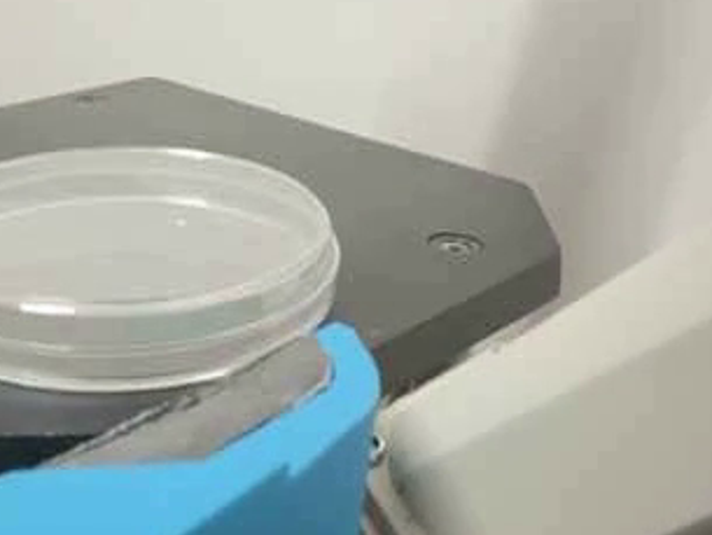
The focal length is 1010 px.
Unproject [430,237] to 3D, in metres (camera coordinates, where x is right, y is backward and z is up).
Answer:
(0.017, -0.242, 0.007)

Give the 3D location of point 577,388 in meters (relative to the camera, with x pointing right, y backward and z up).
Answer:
(0.031, -0.152, -0.017)

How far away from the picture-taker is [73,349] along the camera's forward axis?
6.65 inches

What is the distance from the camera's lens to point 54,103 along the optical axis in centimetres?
32.3

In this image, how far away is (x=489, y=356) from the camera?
17.0 centimetres

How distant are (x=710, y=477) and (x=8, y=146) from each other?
8.23 inches

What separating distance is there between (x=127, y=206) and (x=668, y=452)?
13.5 cm

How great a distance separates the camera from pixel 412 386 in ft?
0.68

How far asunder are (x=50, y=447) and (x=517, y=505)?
73 millimetres

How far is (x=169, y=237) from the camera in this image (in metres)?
0.22

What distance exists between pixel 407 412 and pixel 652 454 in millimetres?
46

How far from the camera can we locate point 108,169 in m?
0.24

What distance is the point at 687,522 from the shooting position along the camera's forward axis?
147mm

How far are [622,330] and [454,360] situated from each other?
70mm

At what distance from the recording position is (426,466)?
176 mm

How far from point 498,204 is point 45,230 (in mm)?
114

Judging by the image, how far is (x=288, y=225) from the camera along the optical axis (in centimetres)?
22.0

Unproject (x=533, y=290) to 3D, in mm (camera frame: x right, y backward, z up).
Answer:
(38, -233, -5)
